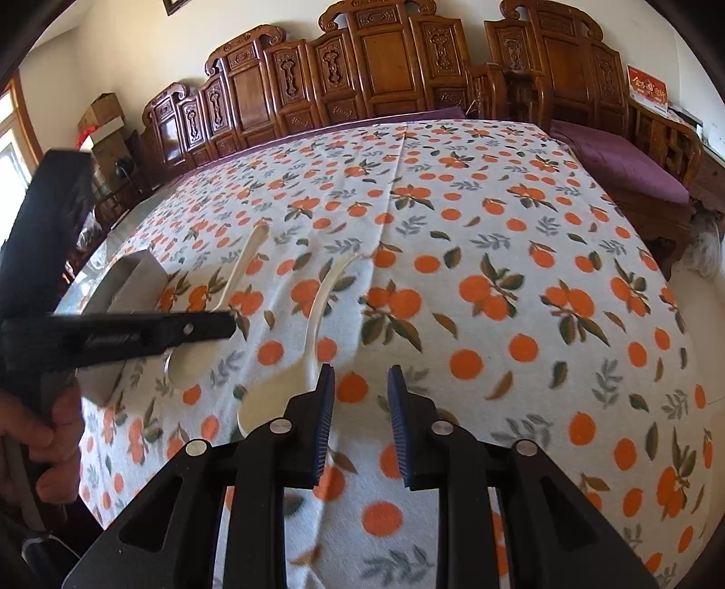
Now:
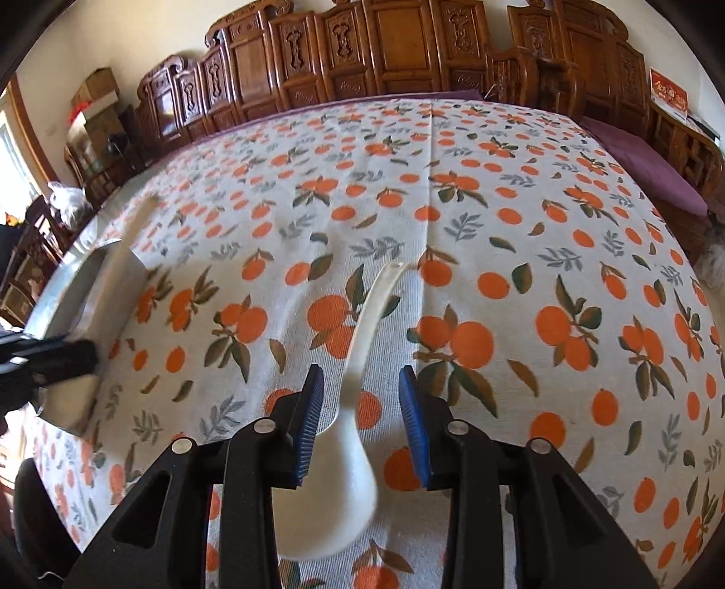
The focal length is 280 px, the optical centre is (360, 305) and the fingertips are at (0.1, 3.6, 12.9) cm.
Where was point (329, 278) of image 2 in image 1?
[308, 268]
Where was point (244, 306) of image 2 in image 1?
[247, 292]
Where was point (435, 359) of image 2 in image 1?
[377, 314]
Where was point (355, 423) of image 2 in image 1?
[315, 357]
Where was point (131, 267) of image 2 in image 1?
[155, 271]
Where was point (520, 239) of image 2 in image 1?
[457, 230]
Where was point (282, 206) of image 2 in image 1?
[276, 221]
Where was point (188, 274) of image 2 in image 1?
[203, 275]
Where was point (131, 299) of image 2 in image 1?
[154, 297]
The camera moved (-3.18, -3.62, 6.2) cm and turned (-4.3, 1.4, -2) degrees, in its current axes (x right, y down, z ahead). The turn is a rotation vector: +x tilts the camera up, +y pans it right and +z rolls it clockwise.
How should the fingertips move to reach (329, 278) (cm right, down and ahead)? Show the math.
In image 1: (308, 268)
Lens distortion: small
Corrected for the turn = (308, 268) rotated by (4.3, -1.4, 2) degrees = (302, 244)
Disparity in y = 244 − 278 = -34 px
Pixels from centre = 244 − 305 = -61 px
Depth = (focal length × move down − pixels from centre × move ahead) ÷ disparity = (280 × (-3.62) − (-61) × 6.2) ÷ (-34) = (-1013.6 − (-378.2)) ÷ (-34) = -635.4 ÷ (-34) = 18.7 cm
Right of the camera = (x − centre x) × depth ÷ focal length = (329 − 360) × 18.7 ÷ 280 = -2.1 cm
Down from the camera = (y − centre y) × depth ÷ focal length = (278 − 305) × 18.7 ÷ 280 = -1.8 cm
Offset = (right, down, depth) − fingertips = (-2.1, -1.8, 18.7) − (0.1, 3.6, 12.9) = (-2.2, -5.4, 5.8) cm
Is that point where the fingertips would close? no
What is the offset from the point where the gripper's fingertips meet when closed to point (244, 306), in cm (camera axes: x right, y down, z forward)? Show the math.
In image 1: (247, 292)
Lens distortion: small
Corrected for the turn = (247, 292) rotated by (4.3, -1.4, 2) degrees = (239, 266)
Disparity in y = 266 − 306 = -40 px
Pixels from centre = 266 − 305 = -39 px
Depth = (focal length × move down − pixels from centre × move ahead) ÷ disparity = (280 × (-3.62) − (-39) × 6.2) ÷ (-40) = (-1013.6 − (-241.8)) ÷ (-40) = -771.8 ÷ (-40) = 19.3 cm
Right of the camera ≈ -8.5 cm
Down from the camera ≈ 0.1 cm
Offset = (right, down, depth) − fingertips = (-8.5, 0.1, 19.3) − (0.1, 3.6, 12.9) = (-8.6, -3.5, 6.4) cm
Is that point where the fingertips would close? no
